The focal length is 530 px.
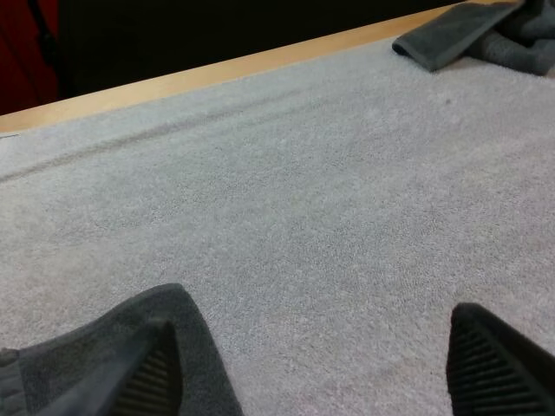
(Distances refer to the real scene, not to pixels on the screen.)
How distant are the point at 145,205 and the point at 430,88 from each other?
33.6 centimetres

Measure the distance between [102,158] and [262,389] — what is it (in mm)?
323

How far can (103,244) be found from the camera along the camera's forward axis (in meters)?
0.46

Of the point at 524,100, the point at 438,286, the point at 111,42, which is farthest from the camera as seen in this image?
the point at 111,42

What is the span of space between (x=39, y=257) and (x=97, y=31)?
2.367ft

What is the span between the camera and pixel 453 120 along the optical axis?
54.1 cm

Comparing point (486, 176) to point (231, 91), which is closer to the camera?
point (486, 176)

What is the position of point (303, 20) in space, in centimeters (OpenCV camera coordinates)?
(3.3, -41.3, 111.5)

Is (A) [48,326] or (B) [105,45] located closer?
(A) [48,326]

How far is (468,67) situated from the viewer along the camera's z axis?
618 millimetres

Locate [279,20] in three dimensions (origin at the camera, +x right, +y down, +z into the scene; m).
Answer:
(-0.016, -0.410, 1.105)

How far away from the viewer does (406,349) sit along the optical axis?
1.154 feet

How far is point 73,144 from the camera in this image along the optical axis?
0.57m

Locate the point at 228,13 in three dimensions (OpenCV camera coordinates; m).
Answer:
(-0.119, -0.412, 1.074)

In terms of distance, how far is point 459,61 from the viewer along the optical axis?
2.064 ft

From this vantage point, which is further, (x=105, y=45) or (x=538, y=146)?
(x=105, y=45)

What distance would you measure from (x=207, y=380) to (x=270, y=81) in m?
0.41

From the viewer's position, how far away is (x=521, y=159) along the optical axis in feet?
1.59

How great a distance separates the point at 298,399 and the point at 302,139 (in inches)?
11.36

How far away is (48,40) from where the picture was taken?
3.363 ft

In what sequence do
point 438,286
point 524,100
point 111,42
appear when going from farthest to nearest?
point 111,42
point 524,100
point 438,286

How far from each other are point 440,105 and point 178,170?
28.4 cm

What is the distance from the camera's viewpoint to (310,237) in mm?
440
